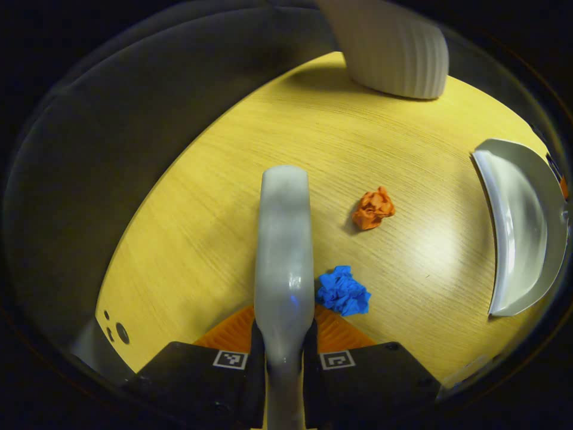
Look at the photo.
point (136,285) depth (from camera): 0.206 m
depth reading for point (421,227): 0.145 m
range point (142,139) to point (421,227): 0.376 m
point (236,361) vs point (142,139) nearer: point (236,361)
